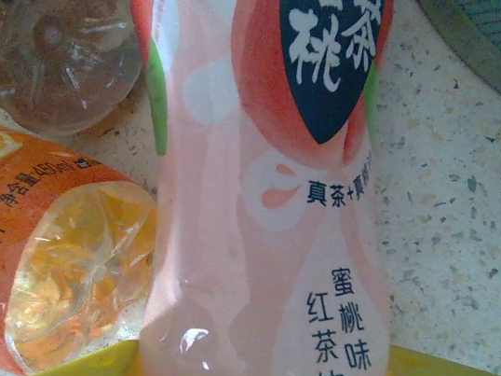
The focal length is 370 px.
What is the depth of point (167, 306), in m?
0.077
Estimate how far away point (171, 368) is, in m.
0.074
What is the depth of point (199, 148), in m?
0.076
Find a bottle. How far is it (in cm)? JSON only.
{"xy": [262, 234], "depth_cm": 7.4}
